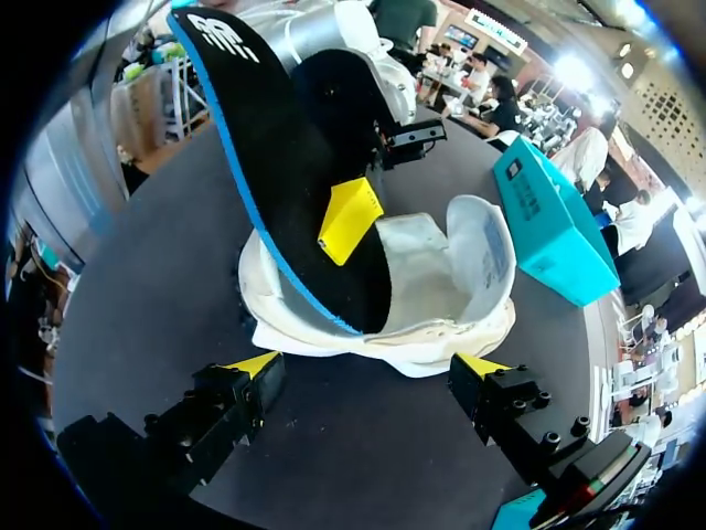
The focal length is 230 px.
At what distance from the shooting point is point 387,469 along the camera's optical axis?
0.540ft

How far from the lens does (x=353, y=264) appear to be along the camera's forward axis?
0.131 meters

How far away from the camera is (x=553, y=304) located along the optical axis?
1.200 ft

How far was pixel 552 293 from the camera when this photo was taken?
38.1 cm

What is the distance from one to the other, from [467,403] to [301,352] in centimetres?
14.3

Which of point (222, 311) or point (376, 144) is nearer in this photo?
point (376, 144)

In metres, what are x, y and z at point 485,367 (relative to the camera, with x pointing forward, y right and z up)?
(0.084, 0.050, -0.041)

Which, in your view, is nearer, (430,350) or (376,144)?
(376,144)

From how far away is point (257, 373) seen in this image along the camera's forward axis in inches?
3.15

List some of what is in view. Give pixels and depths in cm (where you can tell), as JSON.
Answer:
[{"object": "insole", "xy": [277, 155], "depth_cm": 7.9}, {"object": "shoe", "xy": [441, 292]}]

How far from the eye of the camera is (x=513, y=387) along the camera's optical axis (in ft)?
0.200

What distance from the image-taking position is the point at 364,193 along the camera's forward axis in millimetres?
112

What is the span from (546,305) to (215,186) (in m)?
0.596

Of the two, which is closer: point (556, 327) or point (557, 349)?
point (557, 349)

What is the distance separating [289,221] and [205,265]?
187 mm

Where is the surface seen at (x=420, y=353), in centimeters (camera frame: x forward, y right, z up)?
(17.9, 4.3, -6.7)

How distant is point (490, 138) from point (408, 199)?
62.23 inches

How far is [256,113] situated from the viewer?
0.067m
